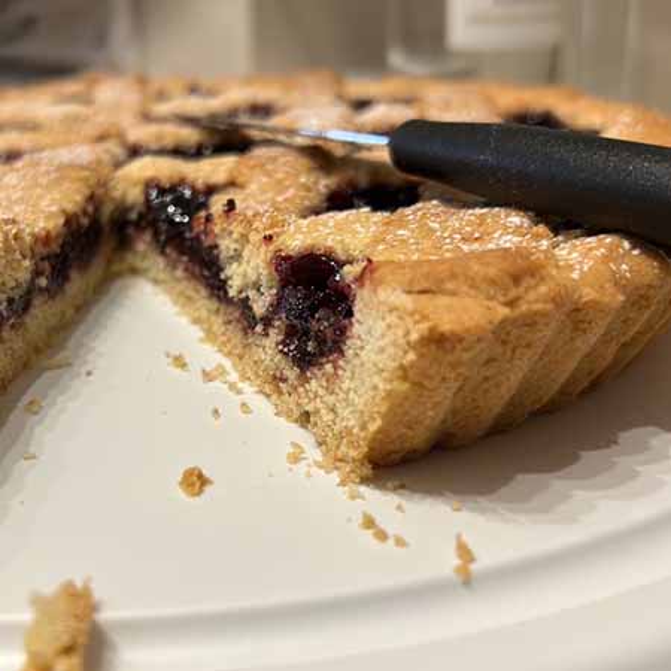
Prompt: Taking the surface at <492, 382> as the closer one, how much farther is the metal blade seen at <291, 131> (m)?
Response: 0.077 metres

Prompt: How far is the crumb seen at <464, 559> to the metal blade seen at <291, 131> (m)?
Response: 0.140 metres

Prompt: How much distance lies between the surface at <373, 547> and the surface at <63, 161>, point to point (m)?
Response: 0.156 metres

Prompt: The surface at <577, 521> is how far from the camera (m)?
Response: 0.260 metres

